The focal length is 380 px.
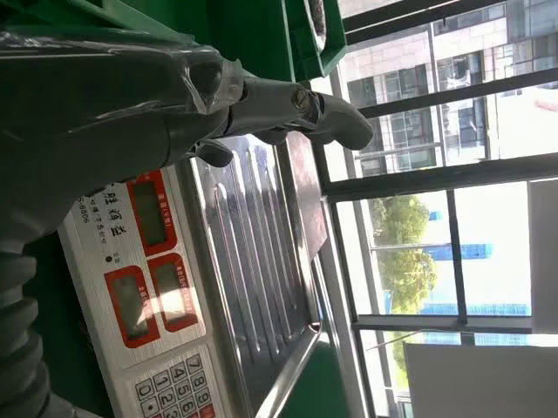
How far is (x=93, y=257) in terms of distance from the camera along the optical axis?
27.3 centimetres

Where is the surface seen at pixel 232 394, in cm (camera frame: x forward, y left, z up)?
(33.9, 4.2, -16.8)

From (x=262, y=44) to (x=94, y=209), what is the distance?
1.155 feet

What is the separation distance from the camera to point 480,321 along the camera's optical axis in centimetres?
297.1

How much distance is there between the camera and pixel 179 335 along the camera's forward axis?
30.9cm

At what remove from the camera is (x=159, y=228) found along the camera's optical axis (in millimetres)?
301

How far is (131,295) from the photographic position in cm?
28.7

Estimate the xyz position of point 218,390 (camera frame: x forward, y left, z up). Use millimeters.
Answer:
(330, 54, -161)

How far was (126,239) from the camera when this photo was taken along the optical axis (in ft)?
0.941

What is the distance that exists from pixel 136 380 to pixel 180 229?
12.2 centimetres

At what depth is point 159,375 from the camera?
0.298 meters

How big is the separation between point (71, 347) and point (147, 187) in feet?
0.447

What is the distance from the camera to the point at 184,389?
1.017ft

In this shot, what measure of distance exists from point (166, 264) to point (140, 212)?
0.047m

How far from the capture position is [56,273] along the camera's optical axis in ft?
0.919

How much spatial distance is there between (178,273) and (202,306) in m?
0.037

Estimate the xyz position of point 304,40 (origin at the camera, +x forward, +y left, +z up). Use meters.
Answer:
(0.622, -0.042, 0.277)
